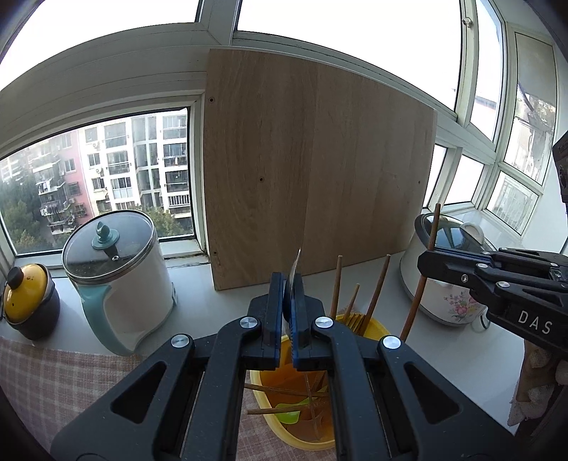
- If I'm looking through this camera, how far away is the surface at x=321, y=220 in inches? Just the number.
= 16.1
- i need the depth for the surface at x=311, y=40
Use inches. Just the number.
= 13.2
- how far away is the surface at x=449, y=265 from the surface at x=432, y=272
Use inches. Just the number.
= 0.6
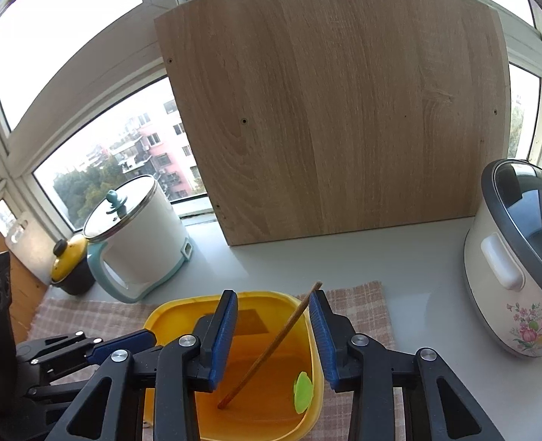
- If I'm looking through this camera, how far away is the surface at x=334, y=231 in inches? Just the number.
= 15.0
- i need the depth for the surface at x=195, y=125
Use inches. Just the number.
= 11.9
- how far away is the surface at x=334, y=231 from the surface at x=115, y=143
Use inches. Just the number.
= 20.3
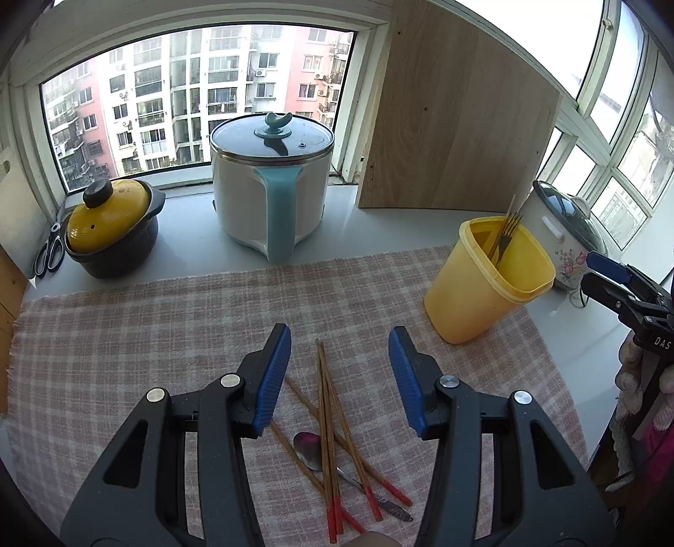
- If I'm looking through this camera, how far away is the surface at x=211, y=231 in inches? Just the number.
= 14.6
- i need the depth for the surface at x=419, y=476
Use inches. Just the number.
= 7.9
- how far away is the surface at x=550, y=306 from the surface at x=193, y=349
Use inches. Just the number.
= 25.3
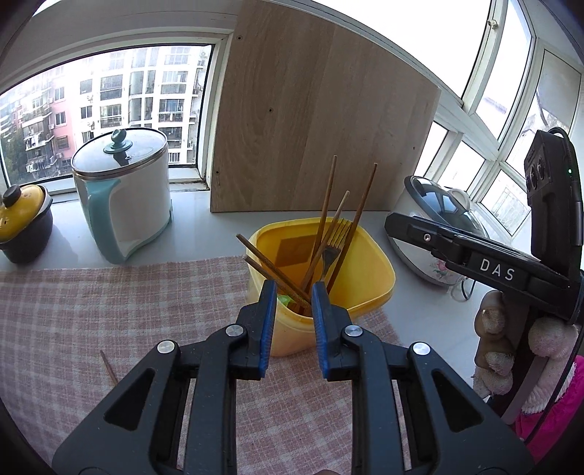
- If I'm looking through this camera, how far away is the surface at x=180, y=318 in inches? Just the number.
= 10.0
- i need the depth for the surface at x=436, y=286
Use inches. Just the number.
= 17.5
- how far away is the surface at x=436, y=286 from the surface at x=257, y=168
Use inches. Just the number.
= 18.9
